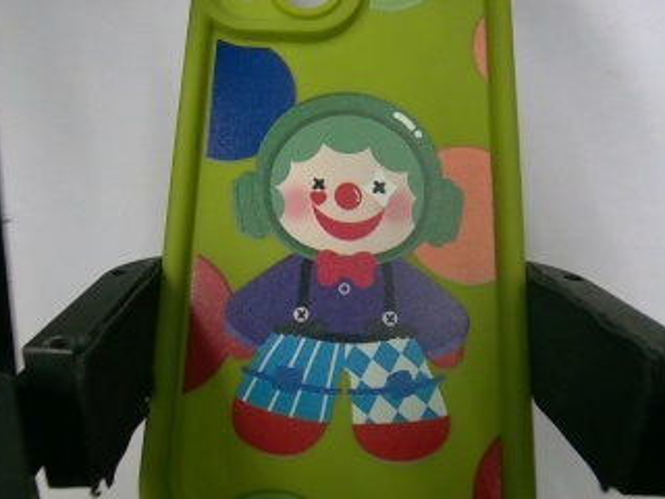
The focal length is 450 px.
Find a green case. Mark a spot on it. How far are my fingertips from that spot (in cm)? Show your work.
Where the fingertips would meet: at (328, 275), depth ≈ 11.2 cm
Green case: at (343, 358), depth ≈ 7.8 cm
Forward = object depth - fingertip depth = 7.8 - 11.2 = -3.4 cm
Right of the fingertips ≈ 0.0 cm
Down from the fingertips ≈ 1.2 cm
Straight-line distance = √(forward² + right² + down²) = √((-3.4)² + 0.0² + 1.2²) = 3.6 cm
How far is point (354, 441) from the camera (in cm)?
7.6
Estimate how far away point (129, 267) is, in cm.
8.4
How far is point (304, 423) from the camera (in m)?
0.077
